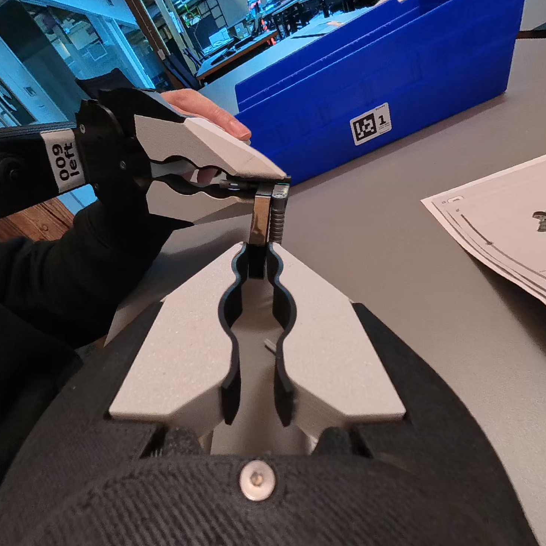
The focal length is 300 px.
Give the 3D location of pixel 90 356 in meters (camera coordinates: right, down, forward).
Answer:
(-0.225, 0.102, 0.356)

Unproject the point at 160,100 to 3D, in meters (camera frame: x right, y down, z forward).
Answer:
(-0.066, -0.101, 0.170)

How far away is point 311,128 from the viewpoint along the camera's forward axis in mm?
317

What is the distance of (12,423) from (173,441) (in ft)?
0.983

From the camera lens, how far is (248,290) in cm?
26.3

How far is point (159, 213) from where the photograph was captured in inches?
8.18

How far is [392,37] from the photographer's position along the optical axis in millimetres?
268

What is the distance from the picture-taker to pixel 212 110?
0.198 meters

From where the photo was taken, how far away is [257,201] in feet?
0.476

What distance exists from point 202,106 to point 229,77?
1344mm

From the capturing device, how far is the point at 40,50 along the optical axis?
13.235 feet

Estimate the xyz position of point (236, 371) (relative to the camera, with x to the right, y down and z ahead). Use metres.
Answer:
(-0.009, 0.024, 0.072)

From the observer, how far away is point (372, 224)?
0.259m

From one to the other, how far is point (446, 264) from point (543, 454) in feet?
0.358

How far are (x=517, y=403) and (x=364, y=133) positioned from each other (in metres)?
0.284

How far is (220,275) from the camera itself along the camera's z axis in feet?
0.346

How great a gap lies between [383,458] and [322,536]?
0.063 feet
